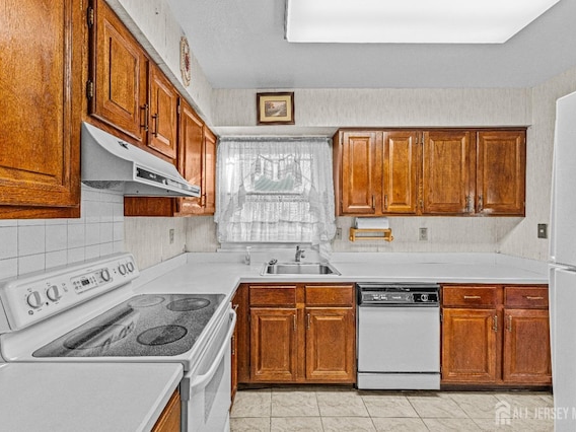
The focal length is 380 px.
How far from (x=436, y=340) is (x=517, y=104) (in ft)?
6.87

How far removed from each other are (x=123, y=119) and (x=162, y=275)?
5.25 feet

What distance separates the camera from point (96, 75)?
120 cm

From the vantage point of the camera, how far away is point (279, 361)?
283 centimetres

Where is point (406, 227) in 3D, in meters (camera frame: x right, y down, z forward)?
(1.09, 0.11, 3.55)

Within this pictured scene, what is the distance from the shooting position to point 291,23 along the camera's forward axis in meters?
2.04

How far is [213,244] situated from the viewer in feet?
11.6

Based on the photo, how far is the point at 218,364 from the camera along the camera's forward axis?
1.49m

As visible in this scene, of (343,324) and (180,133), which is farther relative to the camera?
(343,324)

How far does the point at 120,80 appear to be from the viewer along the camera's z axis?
4.59 feet

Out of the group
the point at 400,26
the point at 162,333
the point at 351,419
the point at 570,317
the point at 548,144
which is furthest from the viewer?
the point at 548,144

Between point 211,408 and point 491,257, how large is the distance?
295cm

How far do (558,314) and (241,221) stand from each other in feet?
8.56

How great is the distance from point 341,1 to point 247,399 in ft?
8.41

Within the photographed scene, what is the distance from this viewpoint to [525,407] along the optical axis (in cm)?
268

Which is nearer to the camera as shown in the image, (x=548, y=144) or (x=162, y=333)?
(x=162, y=333)

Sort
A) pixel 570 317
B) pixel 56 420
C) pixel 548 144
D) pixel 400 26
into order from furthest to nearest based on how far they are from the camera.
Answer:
pixel 548 144 > pixel 400 26 > pixel 570 317 > pixel 56 420

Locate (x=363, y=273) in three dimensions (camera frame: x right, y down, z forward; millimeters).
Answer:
(592, 450, 2996)

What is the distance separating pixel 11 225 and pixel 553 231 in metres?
1.83

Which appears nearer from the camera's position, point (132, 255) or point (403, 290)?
point (132, 255)

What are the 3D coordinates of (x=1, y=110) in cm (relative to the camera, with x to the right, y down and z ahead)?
(-60, -22, 78)

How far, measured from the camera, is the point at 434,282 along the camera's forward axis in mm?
2841

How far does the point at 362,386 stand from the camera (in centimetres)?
282
